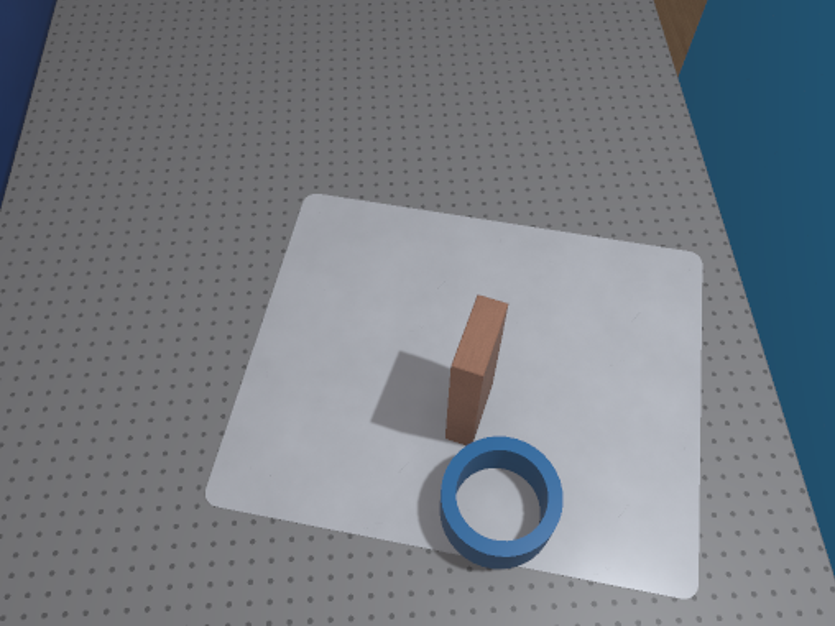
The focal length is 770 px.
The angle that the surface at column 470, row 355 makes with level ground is 0°.
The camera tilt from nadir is 30°.
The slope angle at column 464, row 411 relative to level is 90°.
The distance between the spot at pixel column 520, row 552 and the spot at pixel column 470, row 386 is 6 in.
